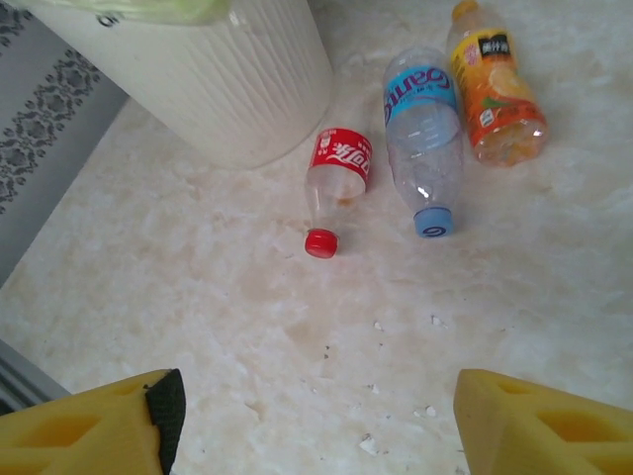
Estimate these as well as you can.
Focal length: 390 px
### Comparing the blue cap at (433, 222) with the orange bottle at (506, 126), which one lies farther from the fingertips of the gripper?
The orange bottle

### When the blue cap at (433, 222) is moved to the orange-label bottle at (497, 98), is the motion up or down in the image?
Up

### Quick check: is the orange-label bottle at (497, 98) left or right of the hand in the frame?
Right

